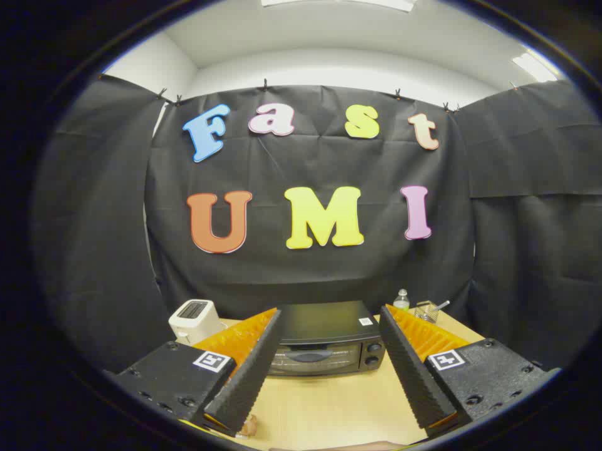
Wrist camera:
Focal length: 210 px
Prompt: how far point [345, 165] from point [337, 163]
Measure in centimeters. Roughly is fine. Say it as you would aloud.
Response: Four centimetres.

Prompt: Locate a small bottle with one point.
Response: [402, 300]

Prompt: Distance between point [451, 227] and point [249, 333] please
Measure in centimeters. Roughly is fine. Say it as you would aloud.
Response: One hundred seventeen centimetres.

Prompt: Estimate the distance between the camera and the toaster oven. Measure in centimeters. Roughly is fine. Say it as you would aloud.
Response: Forty centimetres.

